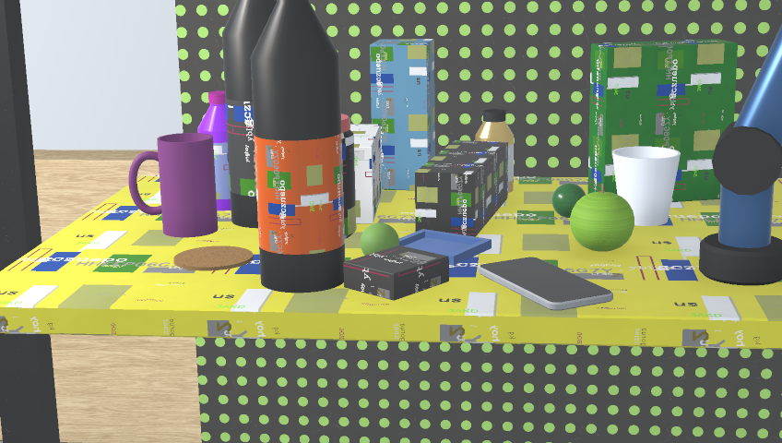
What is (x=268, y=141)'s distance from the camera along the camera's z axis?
3.925 ft

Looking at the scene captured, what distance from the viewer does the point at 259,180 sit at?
122.0 cm

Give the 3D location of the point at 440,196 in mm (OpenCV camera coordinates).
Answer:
(57, -30, 1420)

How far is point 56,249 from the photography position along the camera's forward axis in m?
1.404

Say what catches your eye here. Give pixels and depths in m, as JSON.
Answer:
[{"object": "cup", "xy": [646, 181], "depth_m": 1.438}]

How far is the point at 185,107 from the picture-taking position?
6.704ft

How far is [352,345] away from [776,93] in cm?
108.4

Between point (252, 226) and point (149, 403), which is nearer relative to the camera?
point (252, 226)

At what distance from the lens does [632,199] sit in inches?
57.23

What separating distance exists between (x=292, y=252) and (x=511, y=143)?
0.510 metres

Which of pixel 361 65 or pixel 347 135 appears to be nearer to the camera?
pixel 347 135

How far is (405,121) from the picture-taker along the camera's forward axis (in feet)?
5.406

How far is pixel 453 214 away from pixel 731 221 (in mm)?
332

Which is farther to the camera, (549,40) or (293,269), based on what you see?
(549,40)

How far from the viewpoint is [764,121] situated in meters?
1.192

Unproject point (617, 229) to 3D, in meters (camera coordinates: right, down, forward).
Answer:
(0.245, 0.008, 1.321)

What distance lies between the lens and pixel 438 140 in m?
2.009

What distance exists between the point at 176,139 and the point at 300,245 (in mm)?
337
